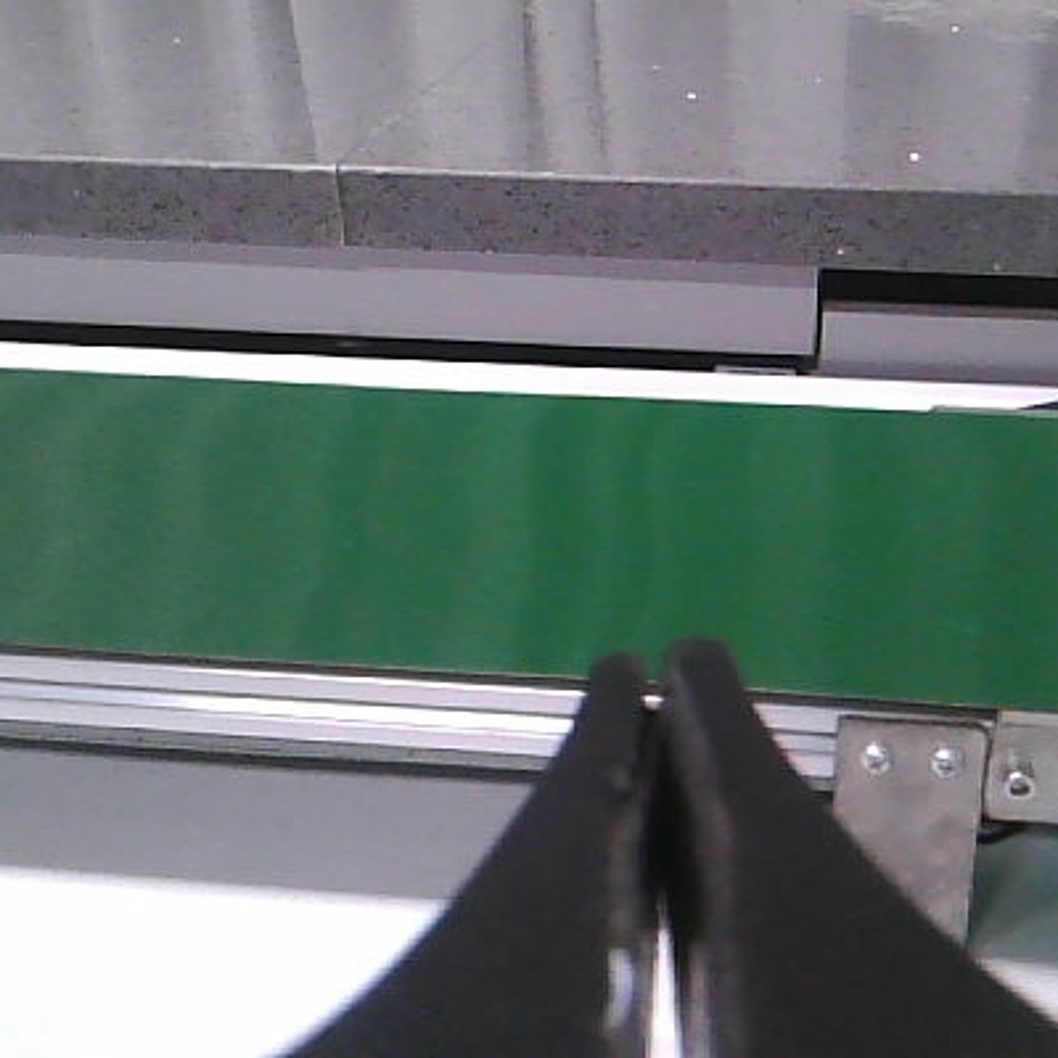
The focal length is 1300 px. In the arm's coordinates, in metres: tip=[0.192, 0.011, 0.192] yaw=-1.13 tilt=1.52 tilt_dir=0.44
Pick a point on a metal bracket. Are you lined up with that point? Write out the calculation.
Metal bracket: at (908, 778)
Where the gripper would land if lowered straight down: below the image
Offset right in the image: about 0.061 m
Offset up in the image: about 0.147 m
Image right, in the arm's axes = (cos(yaw), sin(yaw)) = (cos(-1.13), sin(-1.13)) = (0.427, -0.904)
Image up, in the arm's axes = (-sin(yaw), cos(yaw)) = (0.904, 0.427)
Move = offset right * image right + offset up * image up = 0.061 * (0.427, -0.904) + 0.147 * (0.904, 0.427) = (0.159, 0.008) m
Target = tip + move = (0.192, 0.011) + (0.159, 0.008) = (0.351, 0.019) m
Length of the move = sqrt(0.159^2 + 0.008^2) = 0.159 m
Lined up (within 0.02 m)? 0.159 >= 0.02, so no
